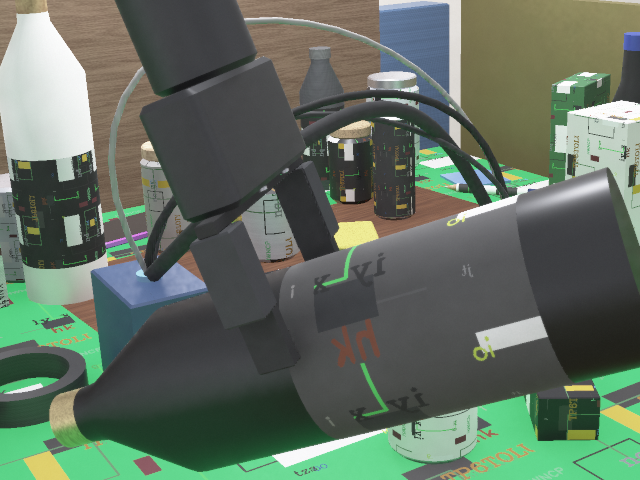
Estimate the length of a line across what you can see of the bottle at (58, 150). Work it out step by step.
Real span ≈ 8.5 cm
Edge pixels: (7, 156), (93, 146)
Span in the image = √((93 − 7)² + (156 − 146)²) = 87 px
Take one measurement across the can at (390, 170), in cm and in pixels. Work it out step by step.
Real span ≈ 5.1 cm
Edge pixels: (373, 171), (414, 170)
Span in the image = √((414 − 373)² + (171 − 170)²) = 41 px
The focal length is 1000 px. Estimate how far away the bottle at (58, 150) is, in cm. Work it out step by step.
Distance from the camera = focal length × real span ÷ span in the image = 1000 × 8.5 ÷ 87 = 97.7 cm
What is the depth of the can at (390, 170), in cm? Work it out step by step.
Distance from the camera = focal length × real span ÷ span in the image = 1000 × 5.1 ÷ 41 = 124.4 cm
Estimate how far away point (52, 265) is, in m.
1.029
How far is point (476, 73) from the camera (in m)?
1.594
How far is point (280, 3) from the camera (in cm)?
161.2
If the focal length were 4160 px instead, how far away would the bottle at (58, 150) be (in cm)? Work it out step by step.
Distance from the camera = focal length × real span ÷ span in the image = 4160 × 8.5 ÷ 87 = 406.4 cm
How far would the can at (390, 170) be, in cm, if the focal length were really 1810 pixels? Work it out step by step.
Distance from the camera = focal length × real span ÷ span in the image = 1810 × 5.1 ÷ 41 = 225.1 cm
